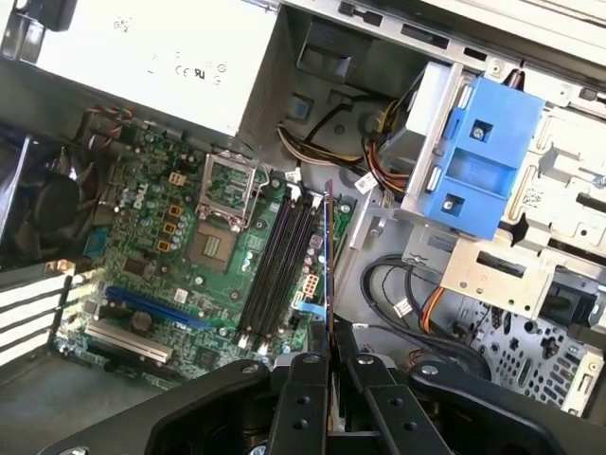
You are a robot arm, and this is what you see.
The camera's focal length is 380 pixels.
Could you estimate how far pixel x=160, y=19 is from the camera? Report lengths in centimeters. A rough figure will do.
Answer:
22 centimeters
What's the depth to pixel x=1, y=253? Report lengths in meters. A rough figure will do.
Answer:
0.23 meters
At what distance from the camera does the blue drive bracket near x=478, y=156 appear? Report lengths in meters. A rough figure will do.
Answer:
0.21 meters
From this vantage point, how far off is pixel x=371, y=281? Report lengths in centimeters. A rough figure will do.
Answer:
38 centimeters
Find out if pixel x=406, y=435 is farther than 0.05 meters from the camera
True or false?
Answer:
True
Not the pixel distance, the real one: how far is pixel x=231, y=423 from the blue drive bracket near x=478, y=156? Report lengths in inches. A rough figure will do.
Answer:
7 inches
